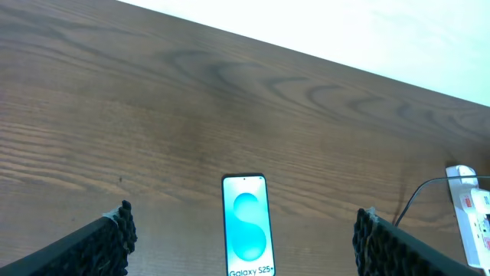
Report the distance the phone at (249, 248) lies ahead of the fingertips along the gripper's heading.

Roughly 197 mm.

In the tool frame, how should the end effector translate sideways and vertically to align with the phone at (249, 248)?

Right by 3 mm, down by 246 mm.

